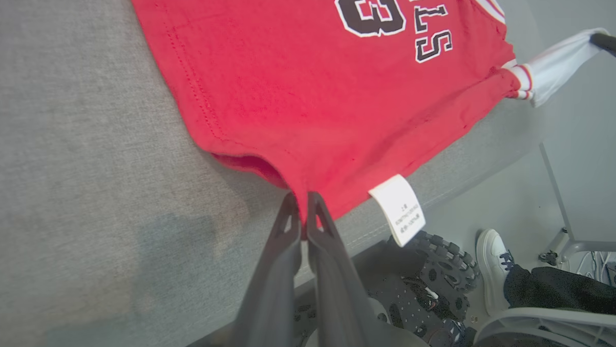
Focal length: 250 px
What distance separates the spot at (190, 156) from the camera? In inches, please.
5.8 inches
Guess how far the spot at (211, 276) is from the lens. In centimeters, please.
15.0 centimeters
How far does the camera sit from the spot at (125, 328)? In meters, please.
0.126 meters
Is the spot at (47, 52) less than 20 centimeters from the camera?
yes
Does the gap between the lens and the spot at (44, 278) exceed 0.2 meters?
no
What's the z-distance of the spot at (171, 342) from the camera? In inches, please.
5.4 inches
